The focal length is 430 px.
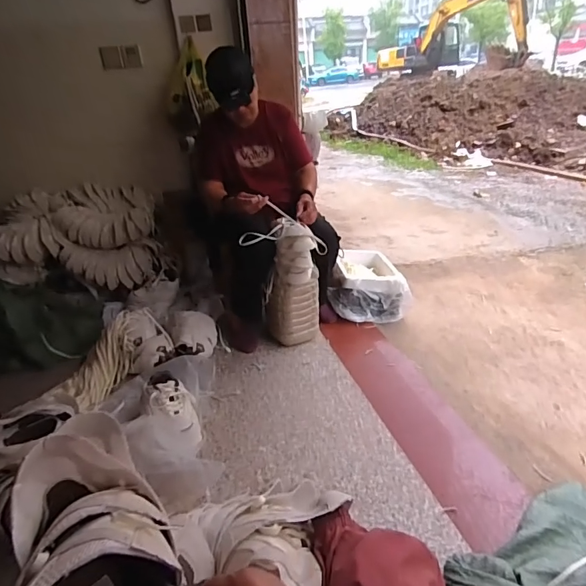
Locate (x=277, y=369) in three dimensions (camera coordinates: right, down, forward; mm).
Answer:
(-54, 257, 1475)

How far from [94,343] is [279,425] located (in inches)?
28.36

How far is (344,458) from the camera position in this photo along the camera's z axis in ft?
3.770

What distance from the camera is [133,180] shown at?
7.238 feet

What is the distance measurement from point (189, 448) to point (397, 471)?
0.529 meters

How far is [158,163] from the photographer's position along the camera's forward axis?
7.298ft

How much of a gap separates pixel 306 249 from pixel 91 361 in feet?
2.600

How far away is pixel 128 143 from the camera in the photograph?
2169 mm

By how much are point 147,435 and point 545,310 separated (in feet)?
5.608

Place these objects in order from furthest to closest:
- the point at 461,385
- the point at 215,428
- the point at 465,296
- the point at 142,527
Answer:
the point at 465,296 > the point at 461,385 > the point at 215,428 > the point at 142,527

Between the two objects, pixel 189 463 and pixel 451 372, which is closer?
pixel 189 463

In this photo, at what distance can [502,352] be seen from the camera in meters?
1.608

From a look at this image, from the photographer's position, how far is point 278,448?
1.179m

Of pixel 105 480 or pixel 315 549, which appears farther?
pixel 315 549

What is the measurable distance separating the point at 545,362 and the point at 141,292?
60.45 inches

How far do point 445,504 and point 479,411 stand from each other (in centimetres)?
36.2

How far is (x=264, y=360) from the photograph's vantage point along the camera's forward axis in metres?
1.520

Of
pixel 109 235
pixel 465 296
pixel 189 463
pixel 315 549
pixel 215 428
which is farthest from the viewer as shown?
pixel 465 296

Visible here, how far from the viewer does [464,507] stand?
1023 millimetres

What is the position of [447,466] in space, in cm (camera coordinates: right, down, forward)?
(40.0, 44.8, 113.2)

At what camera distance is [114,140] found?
7.104ft

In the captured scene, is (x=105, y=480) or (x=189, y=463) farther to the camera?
(x=189, y=463)

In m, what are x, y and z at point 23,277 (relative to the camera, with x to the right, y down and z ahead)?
(-1.008, -0.060, 1.619)
